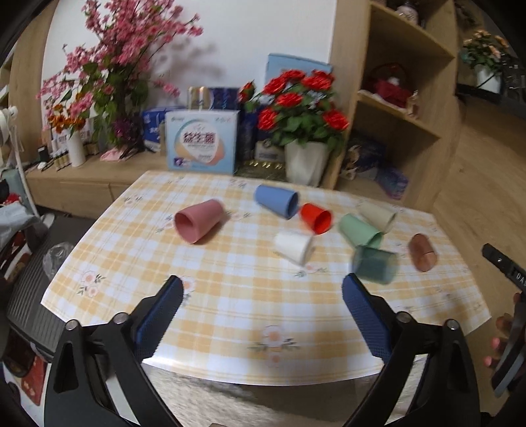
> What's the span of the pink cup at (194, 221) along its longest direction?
113 mm
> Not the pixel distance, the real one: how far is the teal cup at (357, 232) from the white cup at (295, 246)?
172 mm
